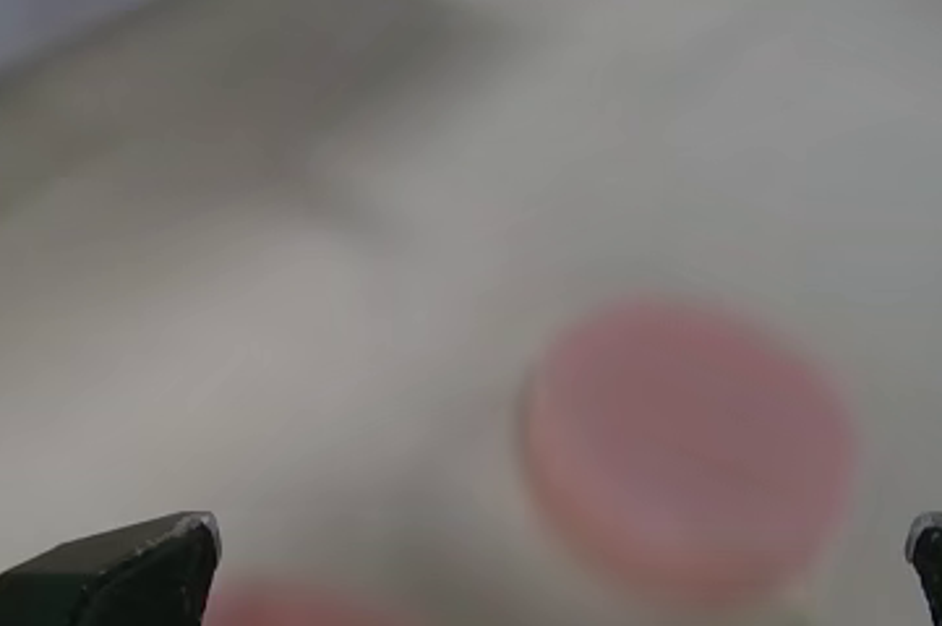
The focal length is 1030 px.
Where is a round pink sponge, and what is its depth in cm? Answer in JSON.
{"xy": [690, 449], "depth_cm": 17.0}
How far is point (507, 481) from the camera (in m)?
0.171
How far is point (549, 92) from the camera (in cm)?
25.0
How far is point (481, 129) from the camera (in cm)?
23.7
